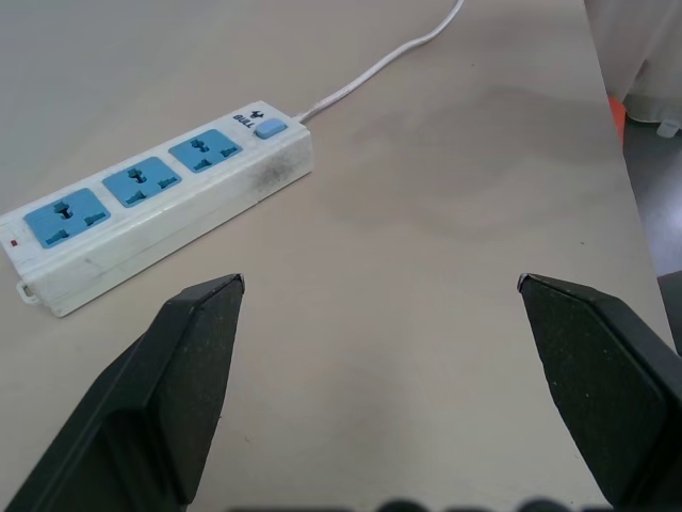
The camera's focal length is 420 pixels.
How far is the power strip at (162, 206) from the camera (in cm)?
20.7
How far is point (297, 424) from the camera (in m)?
0.17
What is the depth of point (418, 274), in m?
0.22
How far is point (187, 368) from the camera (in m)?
0.07
